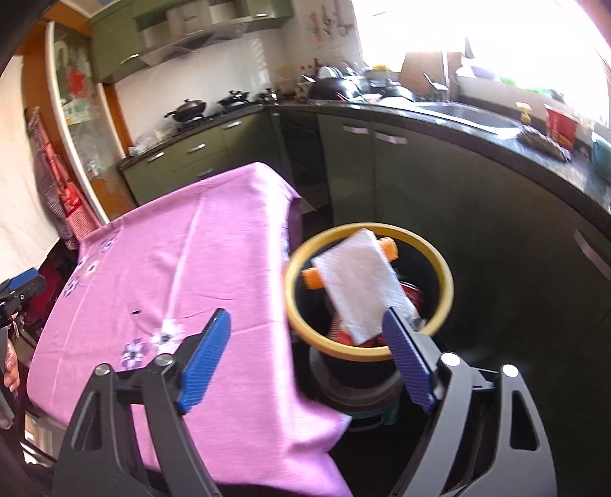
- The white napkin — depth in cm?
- 29.4 centimeters
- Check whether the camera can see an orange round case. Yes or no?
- no
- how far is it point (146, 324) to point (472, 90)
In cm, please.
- 125.3 centimeters
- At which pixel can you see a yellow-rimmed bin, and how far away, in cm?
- (447, 282), 26.1 centimeters
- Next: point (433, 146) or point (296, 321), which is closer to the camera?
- point (296, 321)
